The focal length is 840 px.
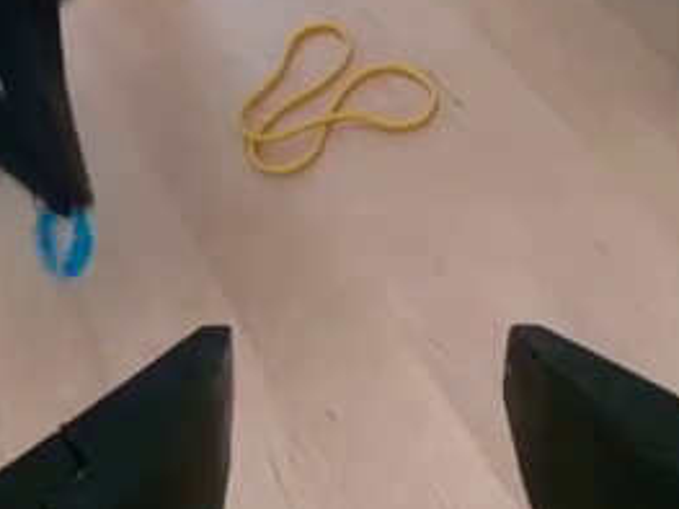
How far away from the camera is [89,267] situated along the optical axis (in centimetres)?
31.7

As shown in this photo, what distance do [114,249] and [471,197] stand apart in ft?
0.445

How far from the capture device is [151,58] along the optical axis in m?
0.368

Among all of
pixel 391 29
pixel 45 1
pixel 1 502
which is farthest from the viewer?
pixel 391 29

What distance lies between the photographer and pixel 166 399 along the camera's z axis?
0.263ft

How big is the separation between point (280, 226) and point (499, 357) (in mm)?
94

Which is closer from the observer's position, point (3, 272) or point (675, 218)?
point (675, 218)

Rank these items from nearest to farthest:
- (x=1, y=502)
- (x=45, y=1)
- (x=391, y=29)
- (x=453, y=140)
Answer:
1. (x=1, y=502)
2. (x=45, y=1)
3. (x=453, y=140)
4. (x=391, y=29)

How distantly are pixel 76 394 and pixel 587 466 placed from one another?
0.781 ft

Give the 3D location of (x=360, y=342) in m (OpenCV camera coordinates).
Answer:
(0.006, 0.029, 0.284)

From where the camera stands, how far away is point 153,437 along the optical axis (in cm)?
7.2

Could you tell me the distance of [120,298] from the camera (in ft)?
1.009

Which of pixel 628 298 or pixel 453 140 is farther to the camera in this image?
pixel 453 140

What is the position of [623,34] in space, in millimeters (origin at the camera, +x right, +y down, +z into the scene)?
(110, -86, 329)

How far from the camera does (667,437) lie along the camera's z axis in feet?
0.249

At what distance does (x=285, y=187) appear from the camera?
32.1cm

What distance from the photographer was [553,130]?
1.025 feet

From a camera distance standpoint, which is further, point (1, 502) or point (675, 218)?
point (675, 218)

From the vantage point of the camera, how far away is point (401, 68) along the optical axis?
339 mm

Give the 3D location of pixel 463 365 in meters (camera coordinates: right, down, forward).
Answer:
(0.039, 0.035, 0.273)

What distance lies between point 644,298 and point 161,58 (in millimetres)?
224

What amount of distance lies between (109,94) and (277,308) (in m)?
0.136
